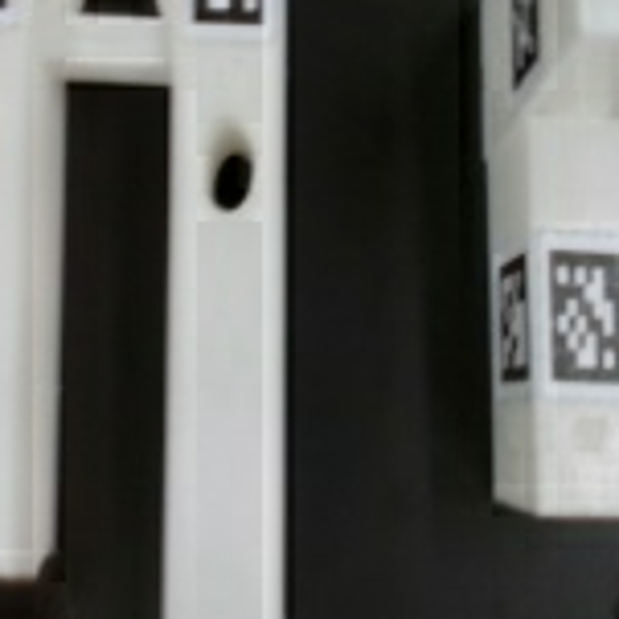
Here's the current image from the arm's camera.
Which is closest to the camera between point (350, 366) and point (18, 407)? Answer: Point (18, 407), by the look of it.
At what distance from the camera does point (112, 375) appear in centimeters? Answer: Roughly 20.0 centimeters.
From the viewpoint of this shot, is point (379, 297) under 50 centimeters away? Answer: Yes.
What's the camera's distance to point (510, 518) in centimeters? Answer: Looks like 20.2 centimeters.
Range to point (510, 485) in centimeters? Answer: Somewhere near 19.0 centimeters.
